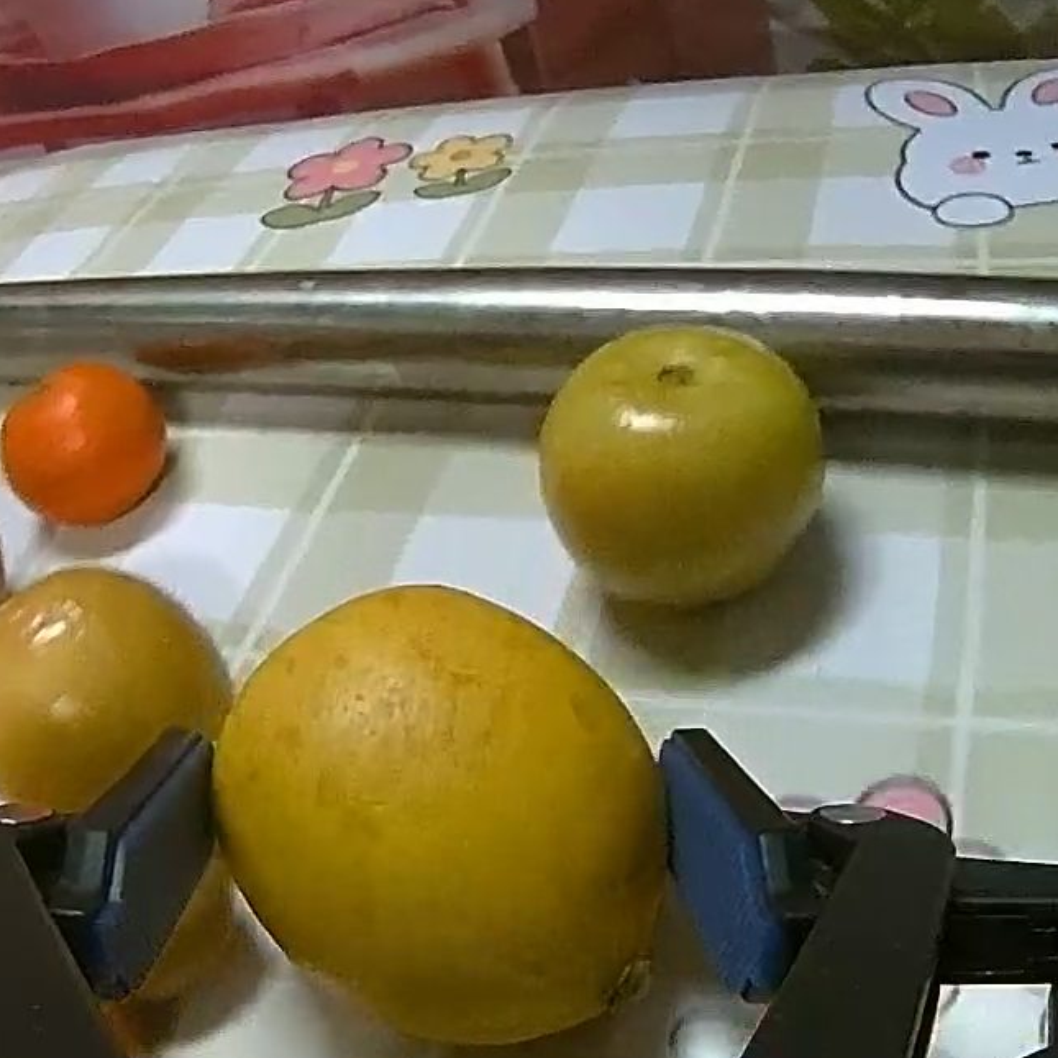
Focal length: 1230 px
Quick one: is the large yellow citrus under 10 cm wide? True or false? true
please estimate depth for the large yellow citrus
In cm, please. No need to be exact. The large yellow citrus appears at a camera distance of 12 cm.
